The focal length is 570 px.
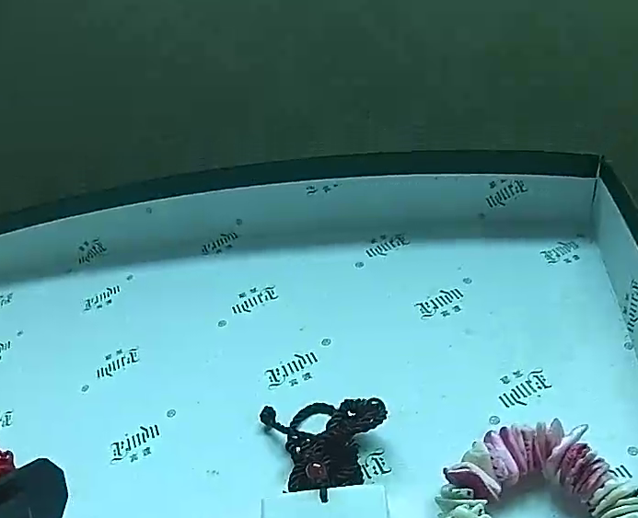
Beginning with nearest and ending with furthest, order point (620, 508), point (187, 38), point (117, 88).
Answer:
point (620, 508), point (187, 38), point (117, 88)

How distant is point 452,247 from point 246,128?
0.321 metres

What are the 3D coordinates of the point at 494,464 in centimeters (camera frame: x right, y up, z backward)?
(4.5, -5.2, -13.3)

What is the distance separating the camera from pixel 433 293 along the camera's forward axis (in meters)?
0.209

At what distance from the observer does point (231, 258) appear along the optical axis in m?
0.248

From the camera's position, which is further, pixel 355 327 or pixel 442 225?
pixel 442 225

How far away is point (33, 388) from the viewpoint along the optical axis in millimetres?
207

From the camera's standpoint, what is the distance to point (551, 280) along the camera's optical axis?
205 millimetres

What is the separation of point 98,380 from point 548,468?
0.163 meters

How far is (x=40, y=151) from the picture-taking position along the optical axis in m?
0.538

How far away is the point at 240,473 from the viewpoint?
15.9cm

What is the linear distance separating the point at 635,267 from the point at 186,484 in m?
0.168

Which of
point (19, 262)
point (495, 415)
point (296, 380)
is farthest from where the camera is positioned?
point (19, 262)

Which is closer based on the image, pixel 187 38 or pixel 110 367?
pixel 110 367

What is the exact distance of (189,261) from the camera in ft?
0.829

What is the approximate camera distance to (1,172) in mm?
559

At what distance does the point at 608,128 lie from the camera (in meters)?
0.436

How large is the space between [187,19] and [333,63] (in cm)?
12.9

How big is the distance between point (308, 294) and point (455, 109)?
0.997ft

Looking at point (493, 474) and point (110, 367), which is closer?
point (493, 474)

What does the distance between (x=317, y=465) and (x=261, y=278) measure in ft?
0.329

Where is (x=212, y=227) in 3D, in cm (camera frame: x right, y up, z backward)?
(-4.8, 1.5, -25.5)

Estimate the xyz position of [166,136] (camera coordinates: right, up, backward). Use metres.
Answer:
(-0.144, 0.122, -0.517)
